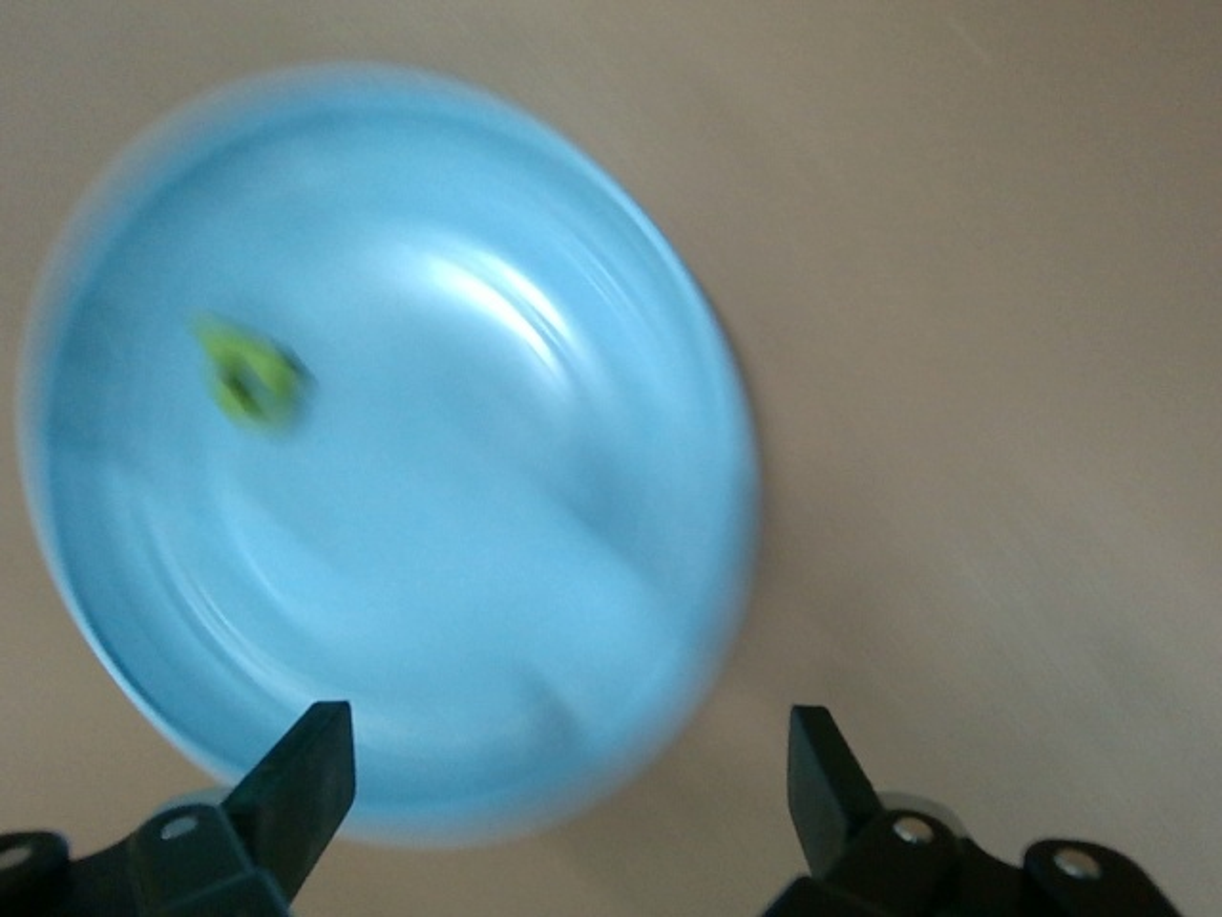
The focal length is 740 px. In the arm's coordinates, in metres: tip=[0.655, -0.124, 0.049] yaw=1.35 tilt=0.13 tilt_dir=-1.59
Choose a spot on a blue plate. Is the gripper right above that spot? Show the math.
Blue plate: at (573, 574)
Spot straight below the gripper: (597, 676)
Error right in the image ~ -0.007 m
Error up in the image ~ 0.027 m
Image right, in the arm's axes = (cos(yaw), sin(yaw)) = (cos(1.35), sin(1.35)) = (0.219, 0.976)
Image up, in the arm's axes = (-sin(yaw), cos(yaw)) = (-0.976, 0.219)
Move = error right * image right + error up * image up = -0.007 * (0.219, 0.976) + 0.027 * (-0.976, 0.219) = (-0.028, -0.001) m
Target = tip + move = (0.655, -0.124) + (-0.028, -0.001) = (0.627, -0.125) m
Length of the move = sqrt((-0.028)**2 + (-0.001)**2) = 0.028 m
Lined up (within 0.02 m)? 0.028 >= 0.02, so no
